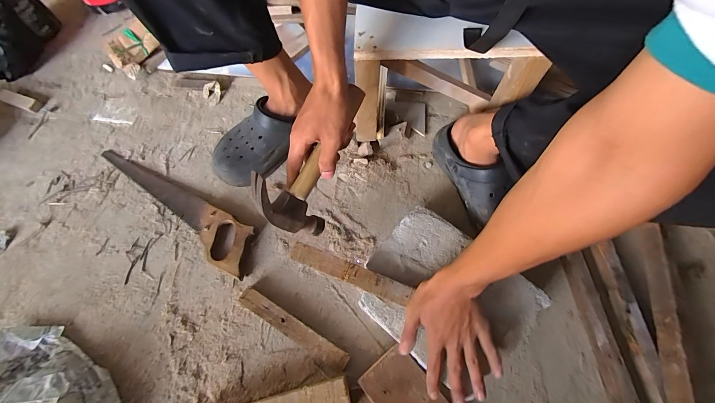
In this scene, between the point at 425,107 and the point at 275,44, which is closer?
the point at 275,44

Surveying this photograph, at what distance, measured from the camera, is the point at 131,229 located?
1.946ft

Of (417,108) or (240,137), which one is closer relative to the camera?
(240,137)

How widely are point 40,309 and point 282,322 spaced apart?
44.2cm

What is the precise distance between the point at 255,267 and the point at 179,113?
417 mm

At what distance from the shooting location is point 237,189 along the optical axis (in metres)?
0.624

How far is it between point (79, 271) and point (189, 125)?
35.2cm

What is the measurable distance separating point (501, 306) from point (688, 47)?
0.384 meters

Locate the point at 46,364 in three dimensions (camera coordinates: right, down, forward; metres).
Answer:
(-0.504, 0.265, 0.493)

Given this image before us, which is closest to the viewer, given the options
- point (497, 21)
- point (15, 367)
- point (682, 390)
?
point (497, 21)

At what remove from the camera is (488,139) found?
1.607 feet

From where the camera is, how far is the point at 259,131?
22.72 inches

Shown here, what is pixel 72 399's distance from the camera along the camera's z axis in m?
0.450

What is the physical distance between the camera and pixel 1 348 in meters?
0.504

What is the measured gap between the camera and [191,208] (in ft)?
1.957

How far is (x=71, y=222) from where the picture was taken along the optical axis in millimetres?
602

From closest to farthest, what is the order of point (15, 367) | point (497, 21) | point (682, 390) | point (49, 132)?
point (497, 21)
point (682, 390)
point (15, 367)
point (49, 132)

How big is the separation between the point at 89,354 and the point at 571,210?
2.331ft

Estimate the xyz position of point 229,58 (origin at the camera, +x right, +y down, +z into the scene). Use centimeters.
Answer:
(-19.5, -21.8, 46.5)

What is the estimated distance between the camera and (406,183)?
24.04 inches

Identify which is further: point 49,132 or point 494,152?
point 49,132

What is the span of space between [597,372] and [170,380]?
683mm

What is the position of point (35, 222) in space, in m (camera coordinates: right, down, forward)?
(-0.635, 0.041, 0.599)
